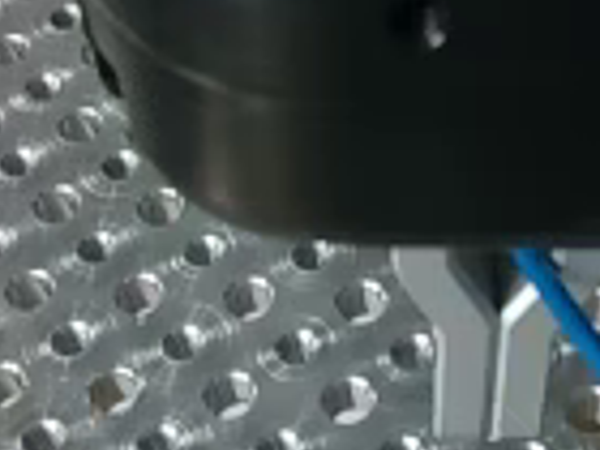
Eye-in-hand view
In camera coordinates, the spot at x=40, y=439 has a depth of 21.9cm.
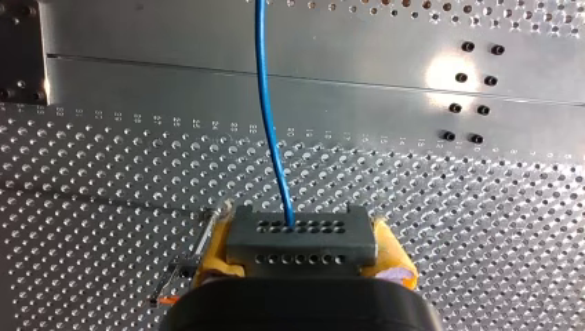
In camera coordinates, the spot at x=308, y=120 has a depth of 43.5cm.
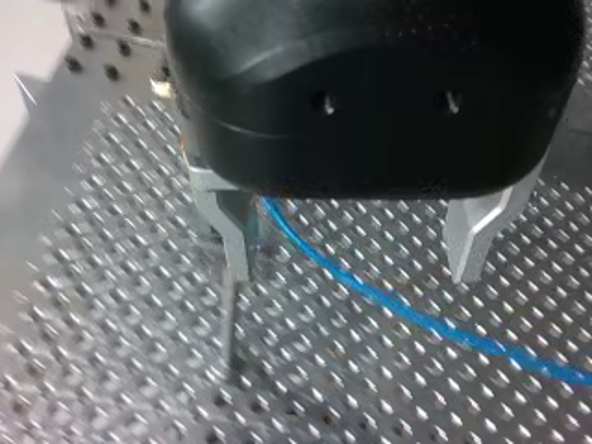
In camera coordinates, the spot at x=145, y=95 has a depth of 43.5cm.
